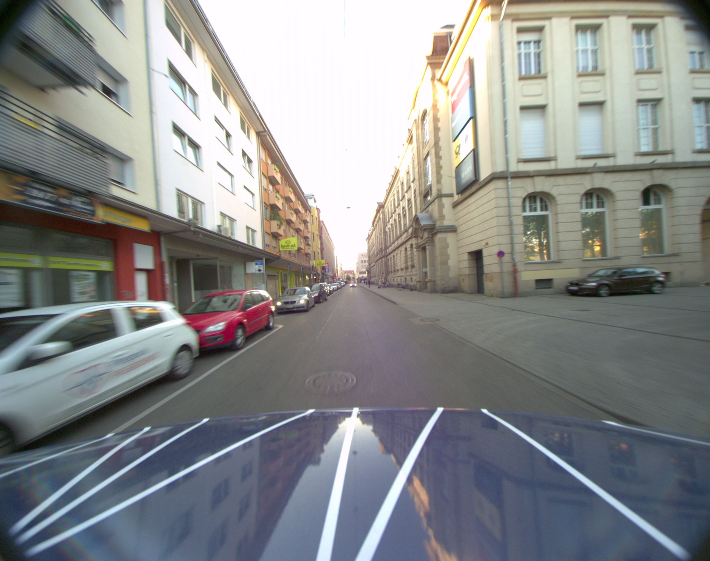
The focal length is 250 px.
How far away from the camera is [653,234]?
1507 centimetres

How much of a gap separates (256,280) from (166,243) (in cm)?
1135

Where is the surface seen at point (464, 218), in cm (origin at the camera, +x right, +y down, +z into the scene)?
(802, -479, 1856)

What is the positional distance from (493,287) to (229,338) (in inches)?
576

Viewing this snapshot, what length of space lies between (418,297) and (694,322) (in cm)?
1334

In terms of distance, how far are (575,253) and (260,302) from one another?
56.6 feet

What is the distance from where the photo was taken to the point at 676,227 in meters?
14.5

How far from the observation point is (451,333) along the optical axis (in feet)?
24.5

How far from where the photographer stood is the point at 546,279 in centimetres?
1442

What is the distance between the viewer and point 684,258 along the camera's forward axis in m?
14.5

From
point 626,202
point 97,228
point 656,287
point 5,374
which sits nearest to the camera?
point 5,374

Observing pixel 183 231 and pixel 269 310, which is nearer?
pixel 269 310

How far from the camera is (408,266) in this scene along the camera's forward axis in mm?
33849

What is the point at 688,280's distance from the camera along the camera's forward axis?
14517mm

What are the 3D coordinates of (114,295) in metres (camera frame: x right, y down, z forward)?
(-7.86, 0.39, 8.11)

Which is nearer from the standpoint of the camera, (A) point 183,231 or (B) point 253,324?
(B) point 253,324

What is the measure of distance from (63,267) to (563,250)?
21.4 meters

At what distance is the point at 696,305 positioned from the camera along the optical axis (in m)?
8.98

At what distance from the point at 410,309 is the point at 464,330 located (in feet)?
18.7

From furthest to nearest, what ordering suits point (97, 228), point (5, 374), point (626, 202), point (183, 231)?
point (626, 202), point (183, 231), point (97, 228), point (5, 374)

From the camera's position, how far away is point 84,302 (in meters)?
7.27

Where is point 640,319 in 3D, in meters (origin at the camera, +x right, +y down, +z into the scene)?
(8.72, 1.11, 7.67)

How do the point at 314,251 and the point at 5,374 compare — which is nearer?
the point at 5,374
